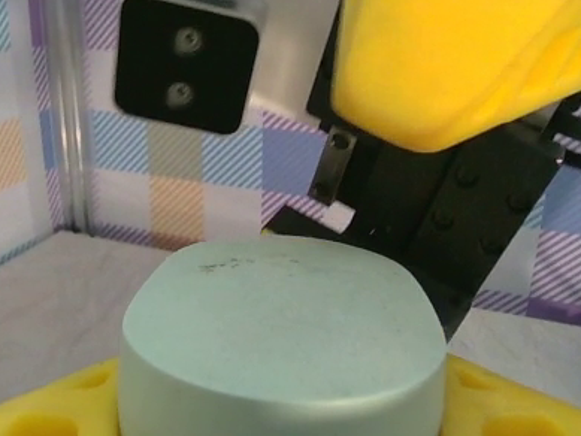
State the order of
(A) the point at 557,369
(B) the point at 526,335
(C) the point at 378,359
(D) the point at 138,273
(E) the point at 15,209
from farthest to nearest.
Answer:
(E) the point at 15,209 → (D) the point at 138,273 → (B) the point at 526,335 → (A) the point at 557,369 → (C) the point at 378,359

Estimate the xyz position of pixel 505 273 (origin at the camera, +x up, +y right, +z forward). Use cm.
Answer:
(-6.8, 26.3, 73.0)

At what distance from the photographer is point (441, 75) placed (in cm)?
7.6

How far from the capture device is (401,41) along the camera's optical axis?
77 mm

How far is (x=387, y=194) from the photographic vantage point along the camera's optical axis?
17.6 cm

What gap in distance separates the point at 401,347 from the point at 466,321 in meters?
0.615

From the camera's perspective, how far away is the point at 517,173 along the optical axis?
0.497ft

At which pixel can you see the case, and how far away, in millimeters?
(278, 366), 61 millimeters

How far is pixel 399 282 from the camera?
0.278 ft

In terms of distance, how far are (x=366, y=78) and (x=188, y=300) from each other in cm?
3.8

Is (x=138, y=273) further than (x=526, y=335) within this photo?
Yes

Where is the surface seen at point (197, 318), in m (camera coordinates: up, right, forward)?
(-0.012, -0.011, 0.070)

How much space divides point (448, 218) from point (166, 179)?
713 millimetres

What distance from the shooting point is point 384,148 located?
0.170m

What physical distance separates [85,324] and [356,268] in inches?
22.87

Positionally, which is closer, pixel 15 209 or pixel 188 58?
pixel 188 58

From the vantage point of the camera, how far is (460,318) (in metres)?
0.172

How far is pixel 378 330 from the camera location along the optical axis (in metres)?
0.069
